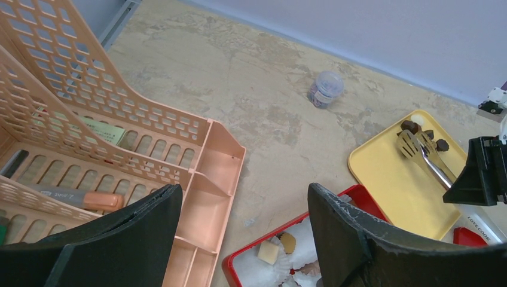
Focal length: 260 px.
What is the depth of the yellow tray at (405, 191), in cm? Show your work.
Real size ≈ 22.4 cm
Edge pixels: (383, 131), (455, 221)
Size in pixels = √((455 - 383)² + (221 - 131)²) = 115 px
Depth = focal length · real size / size in pixels = 260 · 22.4 / 115 = 50.6 cm
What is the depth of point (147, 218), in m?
0.100
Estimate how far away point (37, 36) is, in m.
0.289
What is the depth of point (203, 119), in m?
0.361
